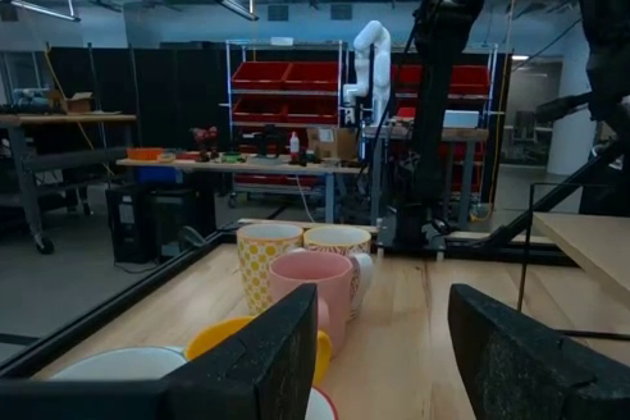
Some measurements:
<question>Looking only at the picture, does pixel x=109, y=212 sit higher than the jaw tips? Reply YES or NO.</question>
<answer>YES.</answer>
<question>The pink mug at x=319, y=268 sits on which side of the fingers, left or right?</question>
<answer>For the pink mug at x=319, y=268, it's left.</answer>
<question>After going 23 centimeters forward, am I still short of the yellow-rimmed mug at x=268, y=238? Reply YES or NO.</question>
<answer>YES</answer>
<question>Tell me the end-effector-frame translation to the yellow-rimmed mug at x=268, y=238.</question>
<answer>In the end effector's own frame, reaching the yellow-rimmed mug at x=268, y=238 takes a move of 11.8 centimeters to the left, 12.8 centimeters down and 39.4 centimeters forward.</answer>
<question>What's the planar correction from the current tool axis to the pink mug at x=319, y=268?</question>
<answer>In the gripper's own frame, pointing the fingers straight at the pink mug at x=319, y=268 calls for a shift of 5.0 centimeters to the left and 14.3 centimeters down.</answer>
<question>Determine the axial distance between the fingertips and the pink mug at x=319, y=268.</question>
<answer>33.8 centimeters ahead.</answer>
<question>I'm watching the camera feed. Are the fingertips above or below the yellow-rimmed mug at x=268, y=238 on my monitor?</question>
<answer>The fingertips appear below the yellow-rimmed mug at x=268, y=238 in the camera image.</answer>
